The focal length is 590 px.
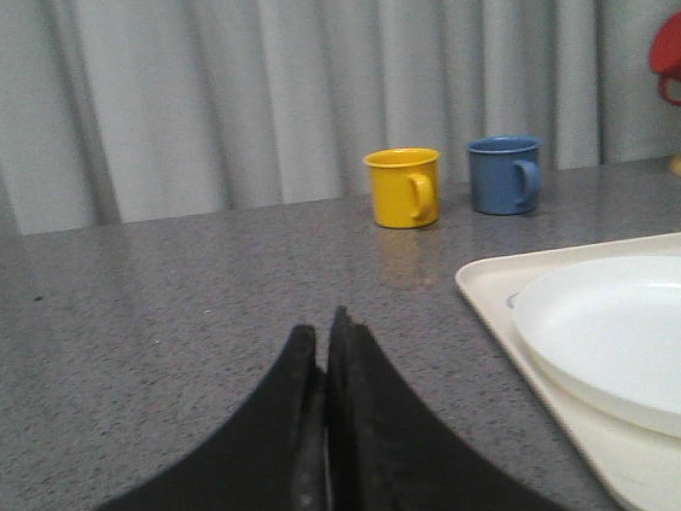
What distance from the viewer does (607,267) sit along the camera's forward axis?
417 mm

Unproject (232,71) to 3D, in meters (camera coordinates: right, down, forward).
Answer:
(-0.125, -0.213, 0.678)

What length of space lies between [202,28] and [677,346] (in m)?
0.563

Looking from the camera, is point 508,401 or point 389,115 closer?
point 508,401

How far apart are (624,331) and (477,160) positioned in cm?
27.3

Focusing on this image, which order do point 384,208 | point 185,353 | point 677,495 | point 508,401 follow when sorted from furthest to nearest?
point 384,208 > point 185,353 > point 508,401 > point 677,495

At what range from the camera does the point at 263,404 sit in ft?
0.287

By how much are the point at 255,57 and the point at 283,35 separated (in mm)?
41

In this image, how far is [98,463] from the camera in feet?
0.994

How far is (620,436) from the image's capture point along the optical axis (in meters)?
0.280

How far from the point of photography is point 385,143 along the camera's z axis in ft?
2.399

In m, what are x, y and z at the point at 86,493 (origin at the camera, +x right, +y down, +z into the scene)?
(-0.119, 0.111, 0.283)

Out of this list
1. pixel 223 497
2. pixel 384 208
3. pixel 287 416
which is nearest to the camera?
pixel 223 497

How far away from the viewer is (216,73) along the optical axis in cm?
67.9

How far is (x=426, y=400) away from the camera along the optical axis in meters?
0.323

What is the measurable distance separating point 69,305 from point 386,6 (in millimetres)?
460

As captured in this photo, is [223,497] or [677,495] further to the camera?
[677,495]

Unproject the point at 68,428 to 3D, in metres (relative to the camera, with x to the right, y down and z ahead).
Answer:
(-0.151, 0.096, 0.333)

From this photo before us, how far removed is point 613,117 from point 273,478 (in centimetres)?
79.1

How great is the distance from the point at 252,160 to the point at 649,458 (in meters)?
0.551

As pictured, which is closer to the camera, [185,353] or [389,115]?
[185,353]

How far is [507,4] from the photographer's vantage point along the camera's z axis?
0.674 metres

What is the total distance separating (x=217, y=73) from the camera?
67.9cm
